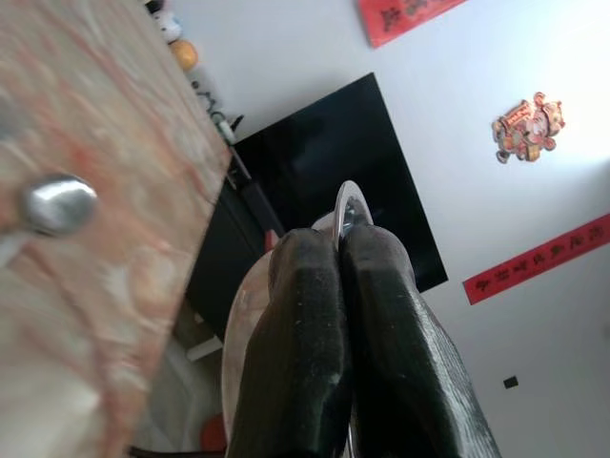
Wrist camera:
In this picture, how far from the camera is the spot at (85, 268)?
approx. 11.2 in
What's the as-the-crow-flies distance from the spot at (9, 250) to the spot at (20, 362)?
approx. 2.7 in
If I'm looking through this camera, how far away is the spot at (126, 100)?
approx. 20.4 in
